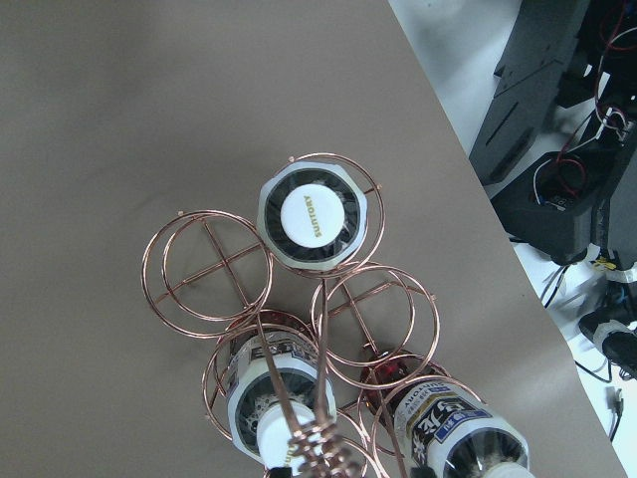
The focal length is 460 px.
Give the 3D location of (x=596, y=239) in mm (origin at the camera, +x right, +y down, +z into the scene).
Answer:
(259, -2, 431)

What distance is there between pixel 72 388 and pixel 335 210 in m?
0.336

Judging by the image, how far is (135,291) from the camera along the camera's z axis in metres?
0.417

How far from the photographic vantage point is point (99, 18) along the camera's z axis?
0.409m

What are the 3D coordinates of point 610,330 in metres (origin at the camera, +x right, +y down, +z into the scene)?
(0.322, 0.098, 0.509)

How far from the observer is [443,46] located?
54.0 cm

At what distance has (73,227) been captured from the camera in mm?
411

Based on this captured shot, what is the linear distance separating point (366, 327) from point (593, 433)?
0.255m

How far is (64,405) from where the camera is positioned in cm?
41.3

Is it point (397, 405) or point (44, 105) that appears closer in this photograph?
point (397, 405)

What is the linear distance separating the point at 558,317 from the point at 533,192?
17.0 cm

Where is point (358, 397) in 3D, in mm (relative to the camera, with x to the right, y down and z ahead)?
(37, 144, 428)

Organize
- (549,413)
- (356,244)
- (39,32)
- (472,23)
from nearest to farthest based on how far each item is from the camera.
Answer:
1. (356,244)
2. (39,32)
3. (549,413)
4. (472,23)

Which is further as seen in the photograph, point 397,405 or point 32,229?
point 32,229

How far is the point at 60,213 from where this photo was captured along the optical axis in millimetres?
410

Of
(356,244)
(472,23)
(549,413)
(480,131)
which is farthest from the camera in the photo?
(472,23)

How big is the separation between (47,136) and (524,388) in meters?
0.501

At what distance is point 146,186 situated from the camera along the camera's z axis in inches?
16.37

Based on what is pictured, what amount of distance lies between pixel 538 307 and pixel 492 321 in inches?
1.90

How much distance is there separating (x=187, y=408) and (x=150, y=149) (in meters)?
0.237

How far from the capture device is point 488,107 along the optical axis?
1.791 feet

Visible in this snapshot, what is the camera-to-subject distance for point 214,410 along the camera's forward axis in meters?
0.426

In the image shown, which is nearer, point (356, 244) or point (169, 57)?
point (356, 244)
